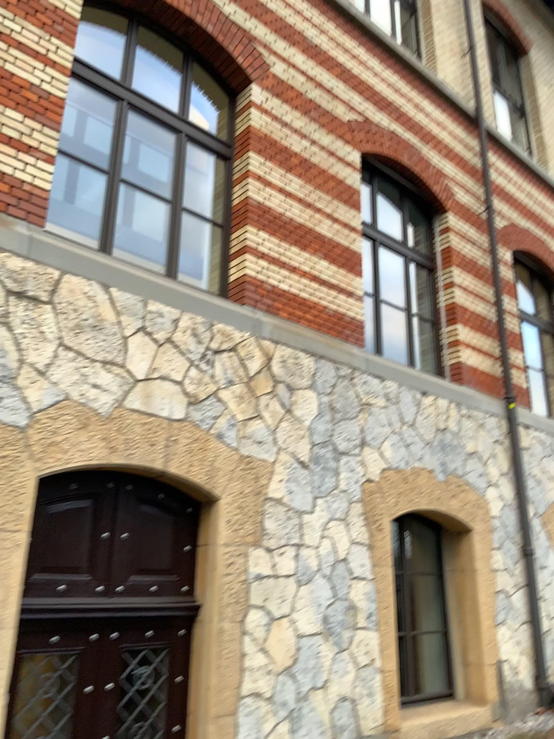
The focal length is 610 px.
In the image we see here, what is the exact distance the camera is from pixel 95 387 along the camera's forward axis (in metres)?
3.97

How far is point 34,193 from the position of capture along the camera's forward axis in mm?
4180

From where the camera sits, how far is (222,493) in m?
4.45

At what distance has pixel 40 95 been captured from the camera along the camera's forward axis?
14.3 feet

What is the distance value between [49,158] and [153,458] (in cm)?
222

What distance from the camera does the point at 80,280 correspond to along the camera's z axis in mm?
4070

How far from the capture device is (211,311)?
15.8 ft

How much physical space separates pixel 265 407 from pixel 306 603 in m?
1.53

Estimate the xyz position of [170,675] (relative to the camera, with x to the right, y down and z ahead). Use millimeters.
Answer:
(-709, 2106, 4121)

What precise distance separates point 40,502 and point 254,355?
1.96 metres

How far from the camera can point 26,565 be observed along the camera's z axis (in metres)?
3.60

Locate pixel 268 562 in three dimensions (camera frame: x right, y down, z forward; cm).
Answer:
(-6, 149, 455)

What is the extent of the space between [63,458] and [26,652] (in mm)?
1114

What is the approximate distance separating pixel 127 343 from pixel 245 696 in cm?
252

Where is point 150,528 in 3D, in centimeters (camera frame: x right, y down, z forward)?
(-88, 116, 429)

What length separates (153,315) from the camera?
4402 millimetres

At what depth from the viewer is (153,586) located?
4199 mm
